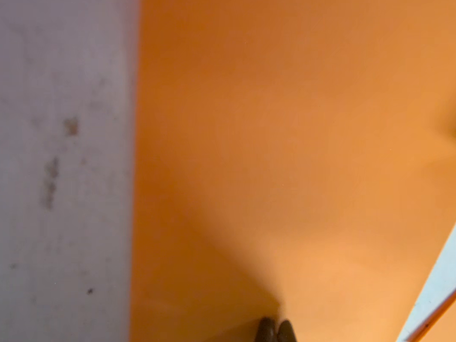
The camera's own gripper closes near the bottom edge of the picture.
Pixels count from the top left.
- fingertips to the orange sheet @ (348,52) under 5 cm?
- no
